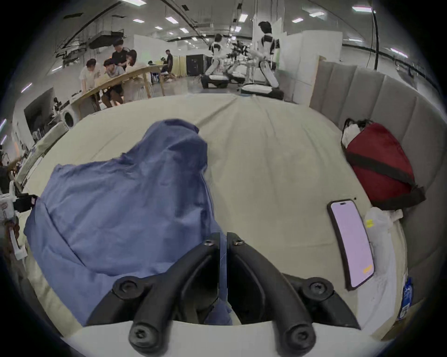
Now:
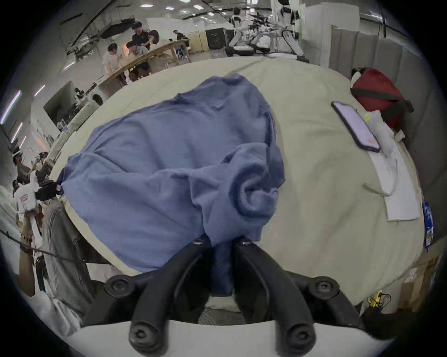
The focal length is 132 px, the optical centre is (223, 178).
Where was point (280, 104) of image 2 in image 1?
hidden
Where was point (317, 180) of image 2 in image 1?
out of view
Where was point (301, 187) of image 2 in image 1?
out of view
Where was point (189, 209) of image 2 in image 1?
out of view
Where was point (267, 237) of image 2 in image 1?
out of view
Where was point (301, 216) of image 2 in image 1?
out of view
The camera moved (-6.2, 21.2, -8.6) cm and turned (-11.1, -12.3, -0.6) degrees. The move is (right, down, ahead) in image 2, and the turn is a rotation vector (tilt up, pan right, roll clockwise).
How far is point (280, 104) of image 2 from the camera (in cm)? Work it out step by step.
Match in image 1: hidden, so can't triangulate
Depth ≈ 22.6 cm
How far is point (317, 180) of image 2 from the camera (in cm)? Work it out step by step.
Match in image 1: out of view, so can't triangulate
Depth ≈ 13.6 cm
